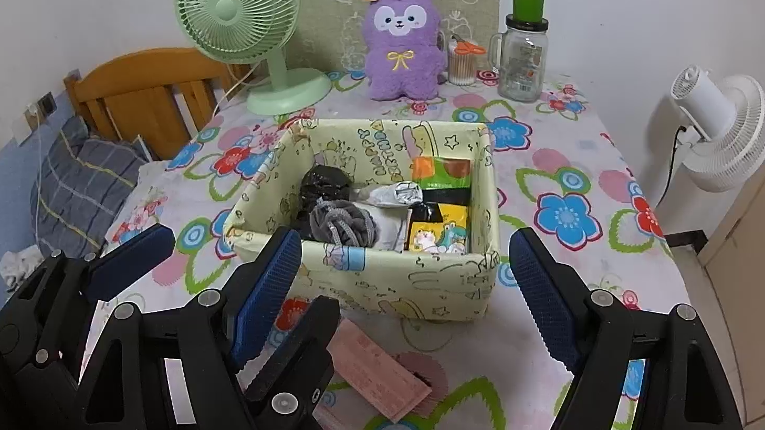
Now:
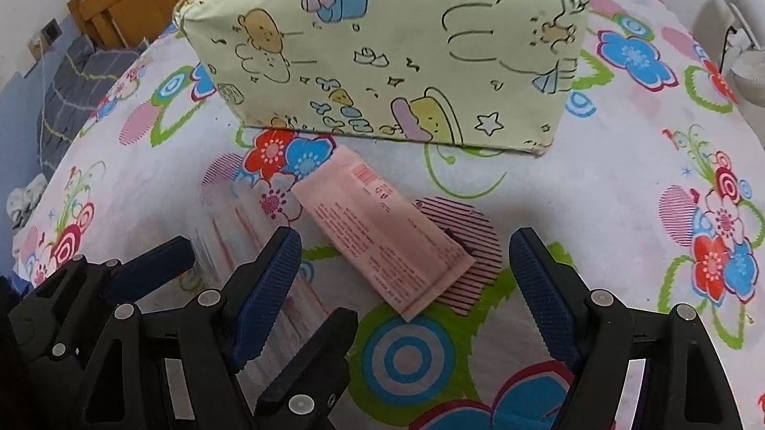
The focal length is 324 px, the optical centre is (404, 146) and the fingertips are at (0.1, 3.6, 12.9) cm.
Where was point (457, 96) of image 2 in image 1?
[419, 301]
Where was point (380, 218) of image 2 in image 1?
[375, 368]
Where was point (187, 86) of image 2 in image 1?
[209, 241]
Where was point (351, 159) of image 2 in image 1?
[353, 330]
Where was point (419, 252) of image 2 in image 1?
[399, 387]
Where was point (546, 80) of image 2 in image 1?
[473, 294]
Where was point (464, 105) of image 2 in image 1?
[424, 304]
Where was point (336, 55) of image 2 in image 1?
[344, 283]
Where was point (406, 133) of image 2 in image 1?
[388, 314]
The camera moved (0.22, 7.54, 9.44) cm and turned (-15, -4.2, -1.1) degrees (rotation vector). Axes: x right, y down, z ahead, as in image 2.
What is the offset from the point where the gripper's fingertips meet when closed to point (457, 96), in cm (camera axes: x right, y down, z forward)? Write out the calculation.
In image 1: (419, 301)
Lens distortion: too large to triangulate
Depth ≈ 14.2 cm
Right of the camera = (x − centre x) × depth / focal length = (457 − 404) × 14.2 / 324 = 2.3 cm
Down from the camera = (y − centre y) × depth / focal length = (96 − 146) × 14.2 / 324 = -2.2 cm
From the fingertips = (right, down, depth) − fingertips = (2.3, -2.2, 14.2) − (0.1, 3.6, 12.9) = (2.2, -5.8, 1.3) cm
Would closing now pinch that exact spot? no
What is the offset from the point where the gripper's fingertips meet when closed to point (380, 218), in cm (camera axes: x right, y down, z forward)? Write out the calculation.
In image 1: (375, 368)
Lens distortion: too large to triangulate
Depth ≈ 14.1 cm
Right of the camera = (x − centre x) × depth / focal length = (380 − 404) × 14.1 / 324 = -1.0 cm
Down from the camera = (y − centre y) × depth / focal length = (218 − 146) × 14.1 / 324 = 3.1 cm
From the fingertips = (right, down, depth) − fingertips = (-1.0, 3.1, 14.1) − (0.1, 3.6, 12.9) = (-1.1, -0.5, 1.2) cm
Would closing now pinch that exact spot? maybe
